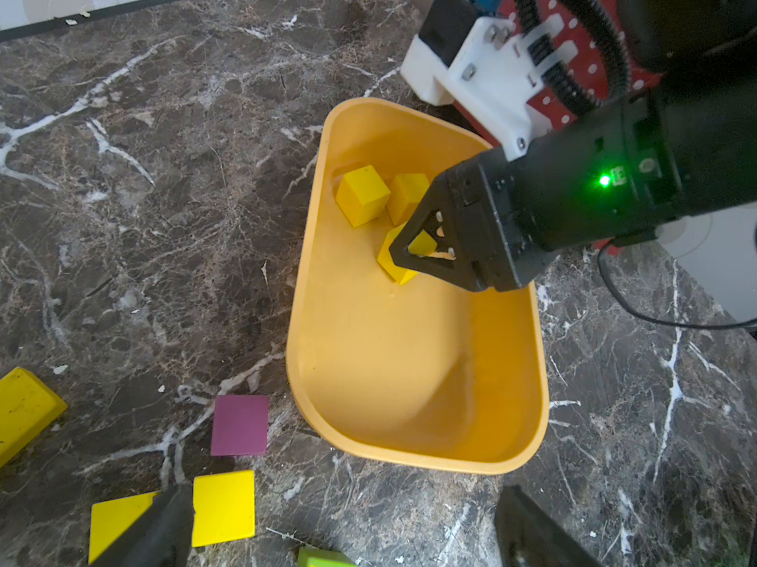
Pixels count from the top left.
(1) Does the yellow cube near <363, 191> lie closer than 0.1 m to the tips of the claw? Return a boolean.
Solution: false
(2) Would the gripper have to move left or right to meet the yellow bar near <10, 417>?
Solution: Hmm, left.
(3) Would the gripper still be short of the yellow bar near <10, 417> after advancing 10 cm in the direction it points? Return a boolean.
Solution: false
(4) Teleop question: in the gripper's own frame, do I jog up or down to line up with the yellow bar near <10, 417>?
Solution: For pointing at the yellow bar near <10, 417>, the required vertical shift in the gripper frame is down.
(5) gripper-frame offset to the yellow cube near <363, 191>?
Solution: The gripper should go 0.016 m to the right, 0.041 m up and 0.222 m forward.
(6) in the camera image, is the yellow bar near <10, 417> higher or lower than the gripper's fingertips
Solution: The yellow bar near <10, 417> is higher in the camera image.
